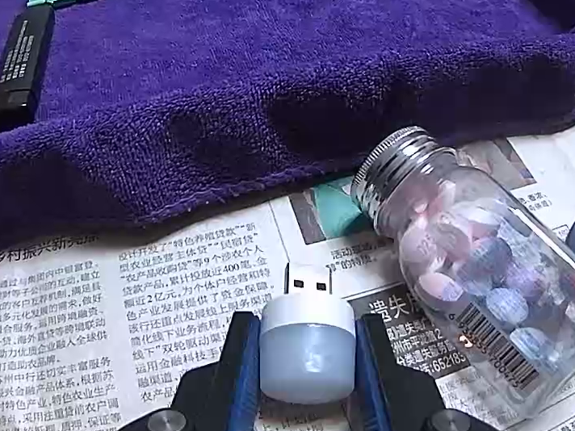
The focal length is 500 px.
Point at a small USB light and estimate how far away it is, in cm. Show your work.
Location: (306, 347)
Opposite edges: (307, 289), (307, 406)
Size in the image = 406 - 289 = 117 px
Real size ≈ 2.7 cm
Distance from the camera = focal length × real size / size in the image = 500 × 2.7 / 117 = 11.5 cm
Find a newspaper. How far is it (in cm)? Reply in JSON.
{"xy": [6, 353], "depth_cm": 11.9}
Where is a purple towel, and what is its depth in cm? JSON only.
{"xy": [232, 63], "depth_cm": 19.1}
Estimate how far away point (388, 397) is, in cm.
8.3
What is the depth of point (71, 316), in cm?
12.8
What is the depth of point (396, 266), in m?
0.143
